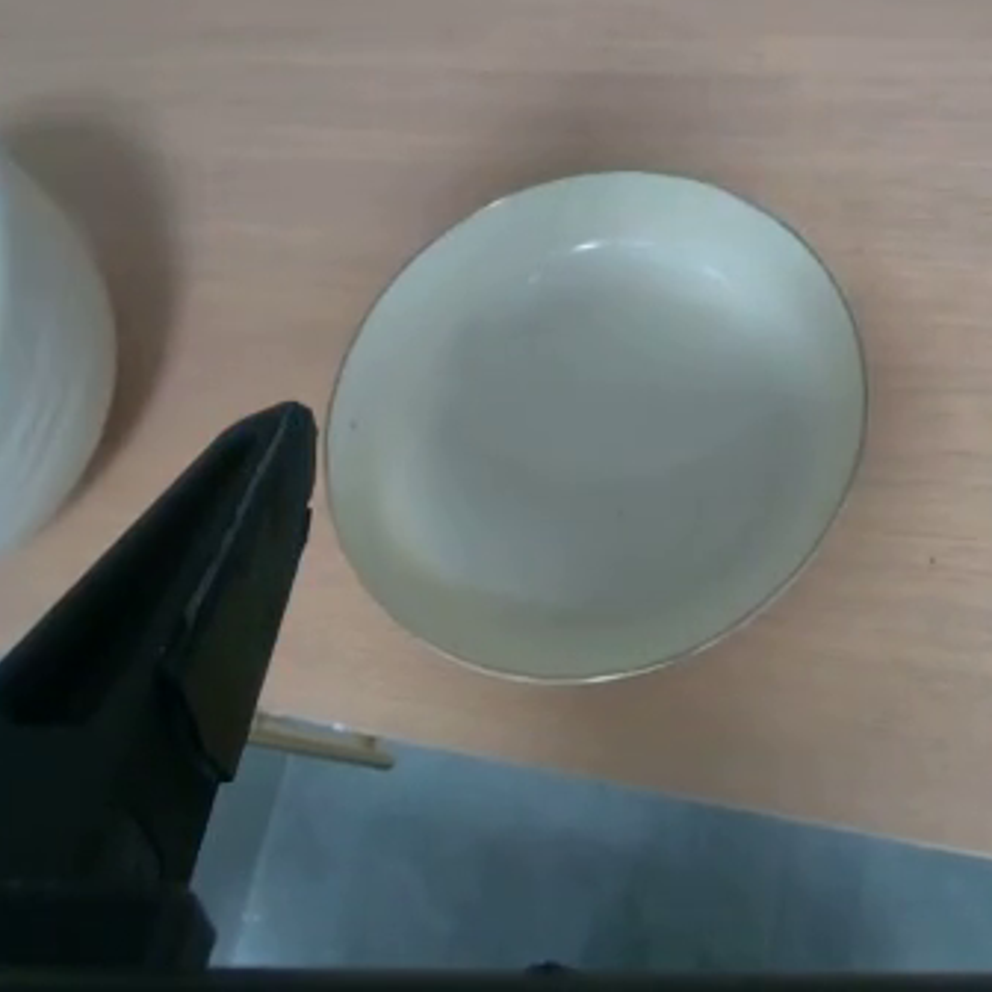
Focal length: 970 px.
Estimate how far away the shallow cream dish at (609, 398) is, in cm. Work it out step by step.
Real span ≈ 14.5 cm
Endpoints: (474, 669), (714, 188)
Apparent span = sqrt((714 - 474)^2 + (669 - 188)^2) = 538 px
Distance = focal length * real span / apparent span = 970 * 14.5 / 538 = 26.1 cm
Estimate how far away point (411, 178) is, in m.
0.326
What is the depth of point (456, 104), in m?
0.329
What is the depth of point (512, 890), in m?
0.938
